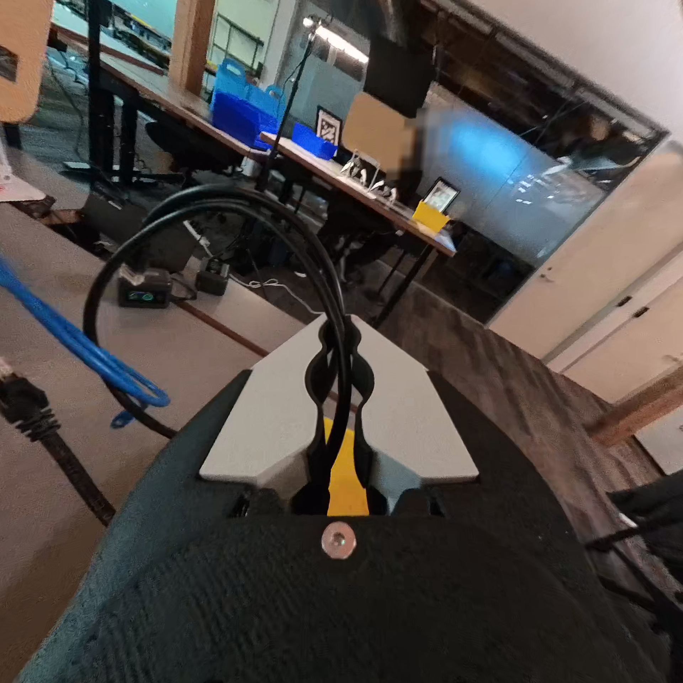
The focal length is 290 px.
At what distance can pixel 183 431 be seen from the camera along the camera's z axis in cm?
7.6

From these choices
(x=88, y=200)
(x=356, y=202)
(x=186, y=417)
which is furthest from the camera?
(x=356, y=202)

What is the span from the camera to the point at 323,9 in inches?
114.13

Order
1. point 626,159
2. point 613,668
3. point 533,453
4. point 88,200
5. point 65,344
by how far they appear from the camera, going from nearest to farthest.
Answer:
point 613,668
point 65,344
point 88,200
point 533,453
point 626,159

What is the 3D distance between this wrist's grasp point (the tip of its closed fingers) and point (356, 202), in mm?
1664

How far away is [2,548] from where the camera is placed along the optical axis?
0.797 ft

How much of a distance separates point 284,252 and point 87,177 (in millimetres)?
1439

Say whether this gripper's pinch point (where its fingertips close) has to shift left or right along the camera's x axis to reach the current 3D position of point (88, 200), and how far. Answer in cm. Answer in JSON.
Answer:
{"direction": "left", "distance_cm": 55.1}

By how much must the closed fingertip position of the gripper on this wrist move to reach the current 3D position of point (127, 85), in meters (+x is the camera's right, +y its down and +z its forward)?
(-1.212, -1.439, 1.473)

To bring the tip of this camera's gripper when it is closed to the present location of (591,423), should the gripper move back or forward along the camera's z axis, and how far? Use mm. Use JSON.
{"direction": "forward", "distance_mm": 2734}

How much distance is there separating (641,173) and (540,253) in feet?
3.389

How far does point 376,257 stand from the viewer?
2.556 meters

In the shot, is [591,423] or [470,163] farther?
[470,163]

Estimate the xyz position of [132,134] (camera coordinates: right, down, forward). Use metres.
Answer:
(-1.456, -1.436, 1.992)

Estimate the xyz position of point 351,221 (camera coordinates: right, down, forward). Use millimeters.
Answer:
(61, -692, 1657)

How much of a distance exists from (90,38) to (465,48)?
314.3 centimetres

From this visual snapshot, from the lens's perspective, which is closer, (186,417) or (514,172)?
(186,417)

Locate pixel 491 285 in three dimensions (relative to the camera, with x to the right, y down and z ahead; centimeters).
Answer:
(196.3, -74.0, 376.0)

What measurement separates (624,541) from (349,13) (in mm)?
5030

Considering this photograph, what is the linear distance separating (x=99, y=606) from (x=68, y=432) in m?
0.392

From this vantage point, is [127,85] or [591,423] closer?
[127,85]

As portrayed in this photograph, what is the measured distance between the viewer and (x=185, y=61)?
2188mm

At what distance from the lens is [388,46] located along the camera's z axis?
1.129 m

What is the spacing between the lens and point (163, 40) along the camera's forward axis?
317.5cm

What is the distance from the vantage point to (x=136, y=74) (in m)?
1.651

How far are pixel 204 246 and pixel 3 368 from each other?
2.007 meters

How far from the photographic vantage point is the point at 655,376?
12.073 feet
